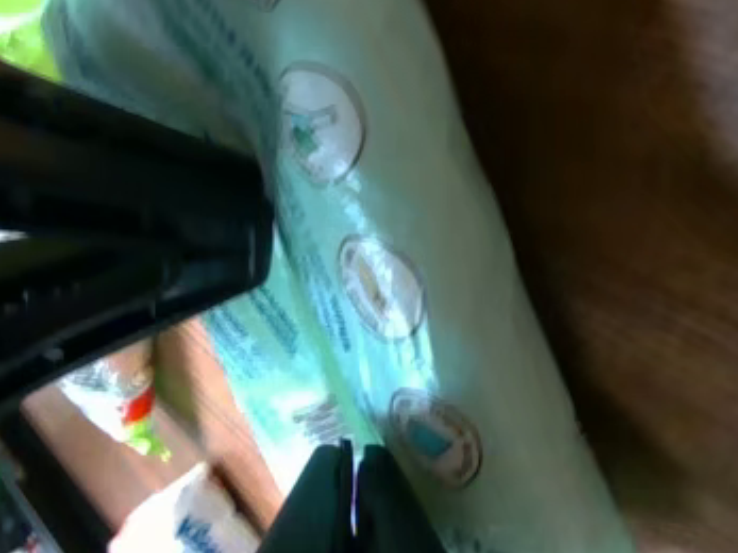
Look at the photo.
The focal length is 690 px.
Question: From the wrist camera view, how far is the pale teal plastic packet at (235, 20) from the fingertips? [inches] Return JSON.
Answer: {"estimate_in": 2.4}

